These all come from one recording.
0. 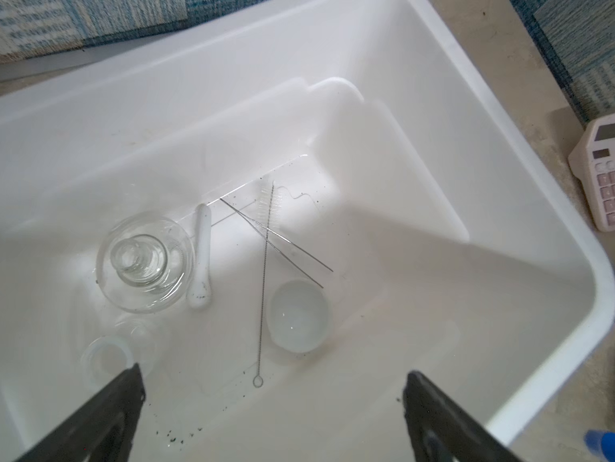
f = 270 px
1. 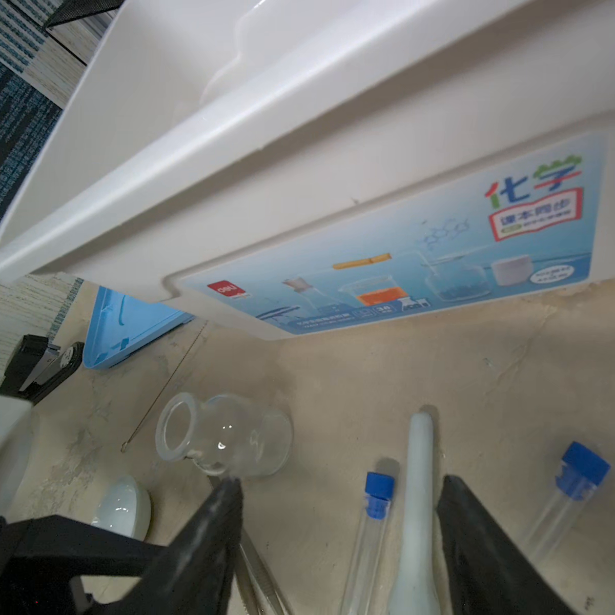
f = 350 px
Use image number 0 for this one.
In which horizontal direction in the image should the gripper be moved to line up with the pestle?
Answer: Left
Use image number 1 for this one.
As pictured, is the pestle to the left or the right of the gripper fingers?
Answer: Right
